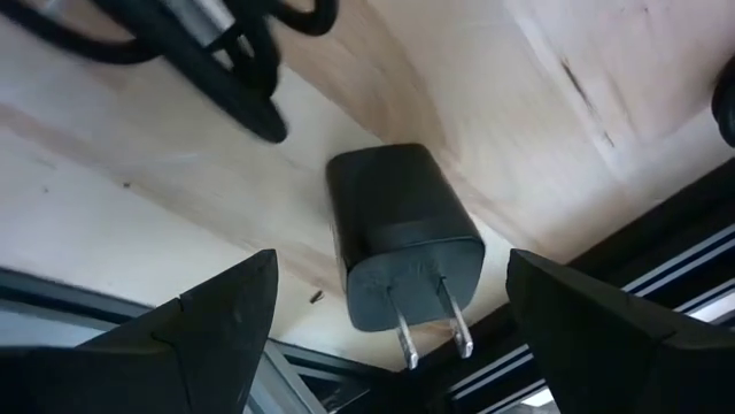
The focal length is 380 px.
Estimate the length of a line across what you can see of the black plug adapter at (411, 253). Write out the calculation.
True size ≈ 4.9 cm
Edge pixels: (391, 144), (424, 323)
Size in the image = sqrt((424 - 391)^2 + (323 - 144)^2) = 182 px
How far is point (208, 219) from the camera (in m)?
0.11
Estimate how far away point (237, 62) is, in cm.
7.8
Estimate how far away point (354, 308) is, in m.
0.09
